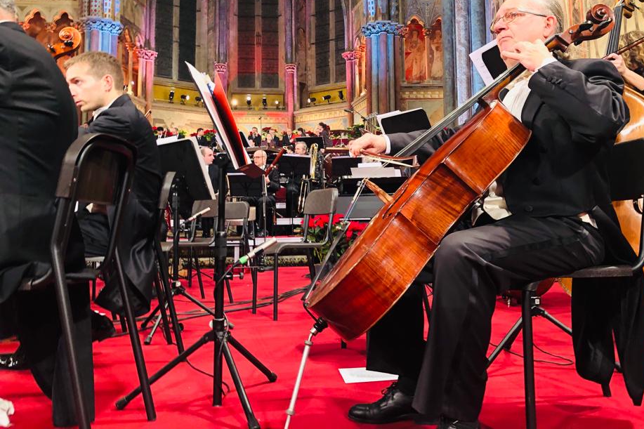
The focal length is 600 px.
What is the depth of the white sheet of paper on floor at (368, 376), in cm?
275.2
